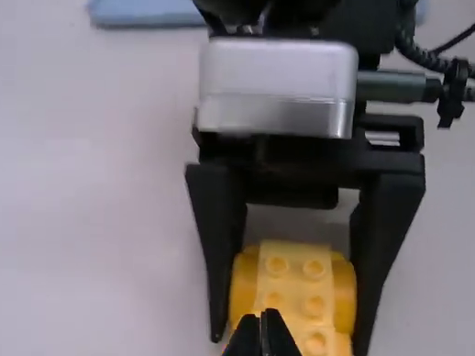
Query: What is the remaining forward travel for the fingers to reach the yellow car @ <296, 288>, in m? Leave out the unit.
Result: 0.045
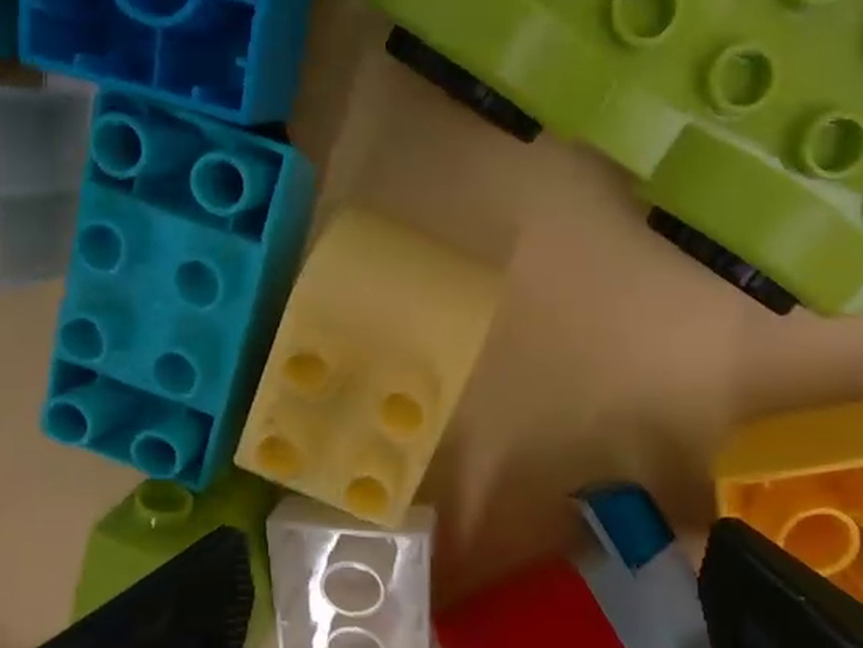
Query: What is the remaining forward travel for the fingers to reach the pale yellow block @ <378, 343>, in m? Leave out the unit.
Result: 0.024
